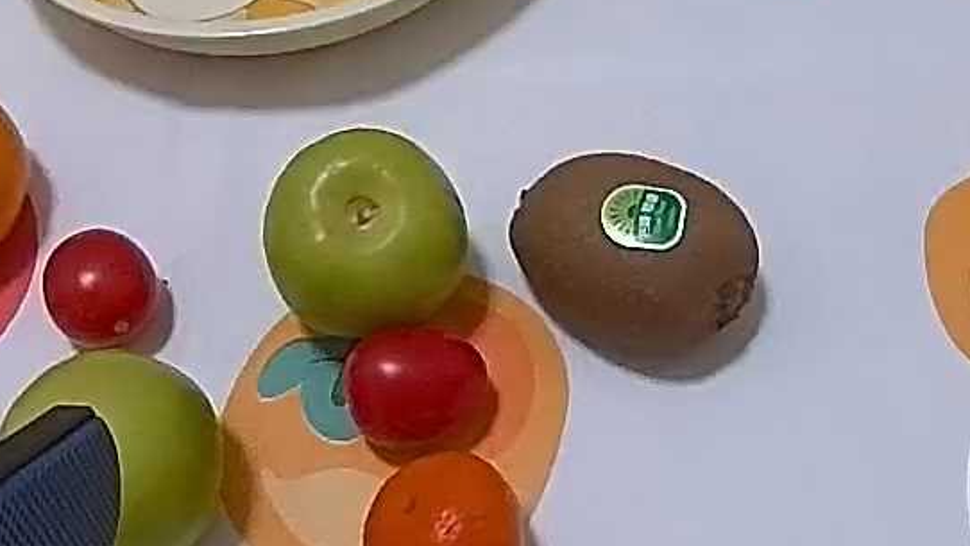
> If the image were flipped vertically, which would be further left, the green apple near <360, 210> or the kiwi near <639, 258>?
the green apple
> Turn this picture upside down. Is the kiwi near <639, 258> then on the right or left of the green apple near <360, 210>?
left
